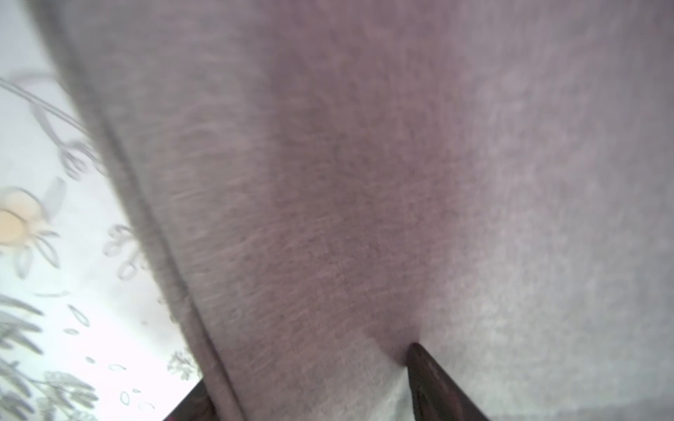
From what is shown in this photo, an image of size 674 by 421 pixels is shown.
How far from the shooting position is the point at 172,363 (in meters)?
0.096

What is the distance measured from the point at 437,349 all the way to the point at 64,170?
144mm

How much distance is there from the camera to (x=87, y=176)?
74 mm

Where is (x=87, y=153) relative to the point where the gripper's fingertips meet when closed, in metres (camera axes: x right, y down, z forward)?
(-0.076, -0.068, -0.023)

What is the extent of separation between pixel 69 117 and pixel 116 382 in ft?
0.300

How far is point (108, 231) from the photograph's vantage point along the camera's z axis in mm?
79

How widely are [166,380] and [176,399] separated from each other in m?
0.011

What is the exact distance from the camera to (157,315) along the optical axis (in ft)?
0.295

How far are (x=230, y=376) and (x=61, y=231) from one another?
0.069 metres

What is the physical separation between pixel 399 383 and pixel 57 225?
0.429 ft

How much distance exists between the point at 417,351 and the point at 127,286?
107mm

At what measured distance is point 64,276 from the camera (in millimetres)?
78

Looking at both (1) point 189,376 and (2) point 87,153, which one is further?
(1) point 189,376

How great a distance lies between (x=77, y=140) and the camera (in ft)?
0.234

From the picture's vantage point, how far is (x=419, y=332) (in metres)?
0.092

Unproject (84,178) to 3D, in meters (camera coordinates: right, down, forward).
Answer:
(-0.078, -0.010, 0.074)

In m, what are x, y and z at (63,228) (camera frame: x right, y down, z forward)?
(-0.086, 0.005, 0.075)

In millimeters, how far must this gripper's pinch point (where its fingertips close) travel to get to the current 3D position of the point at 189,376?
63

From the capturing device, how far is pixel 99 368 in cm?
8.8

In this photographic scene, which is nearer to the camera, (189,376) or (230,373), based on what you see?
(230,373)

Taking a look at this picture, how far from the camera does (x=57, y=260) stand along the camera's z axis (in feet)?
0.251

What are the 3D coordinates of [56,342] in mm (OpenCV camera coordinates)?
(-96, 43, 82)
